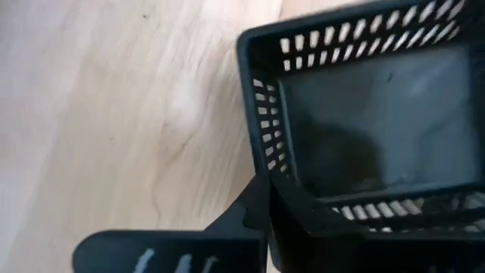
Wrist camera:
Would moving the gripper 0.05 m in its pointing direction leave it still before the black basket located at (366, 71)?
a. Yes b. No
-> a
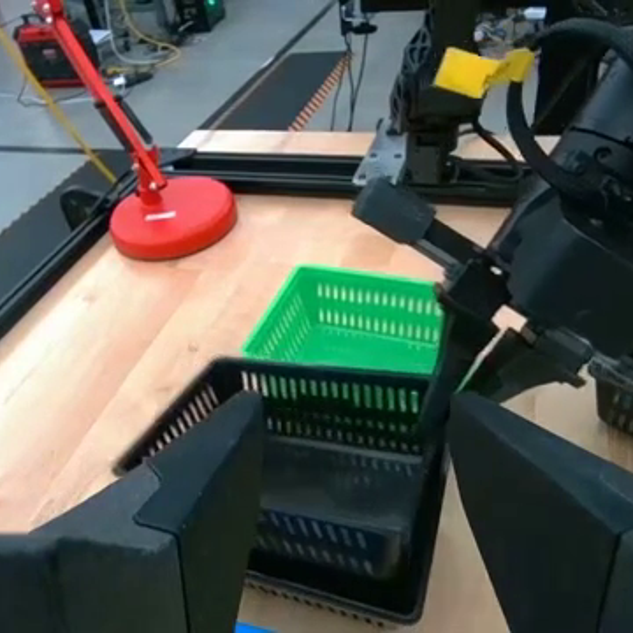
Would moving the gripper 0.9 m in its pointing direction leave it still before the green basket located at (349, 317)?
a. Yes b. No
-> b
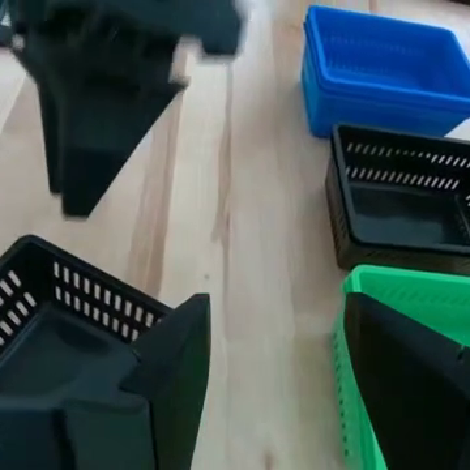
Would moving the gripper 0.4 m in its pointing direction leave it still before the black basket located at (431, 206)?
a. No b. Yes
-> a
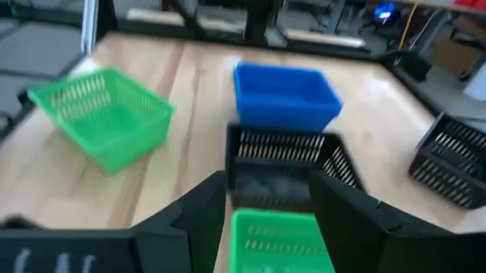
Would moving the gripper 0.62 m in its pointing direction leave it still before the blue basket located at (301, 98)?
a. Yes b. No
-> b
